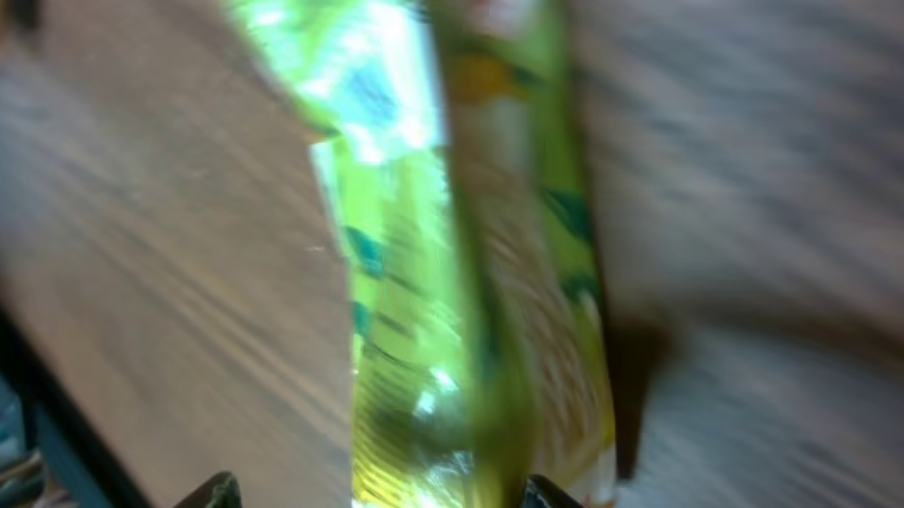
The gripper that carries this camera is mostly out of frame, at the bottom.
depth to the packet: 9.6 centimetres
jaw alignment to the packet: right by 0.8 centimetres, then up by 6.6 centimetres
